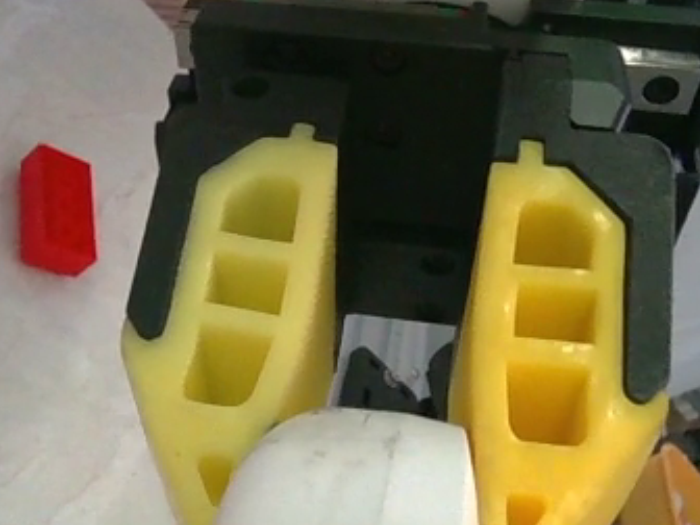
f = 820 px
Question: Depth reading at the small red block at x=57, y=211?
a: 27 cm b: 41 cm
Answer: b: 41 cm

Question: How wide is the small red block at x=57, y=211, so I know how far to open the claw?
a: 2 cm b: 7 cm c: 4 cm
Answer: c: 4 cm

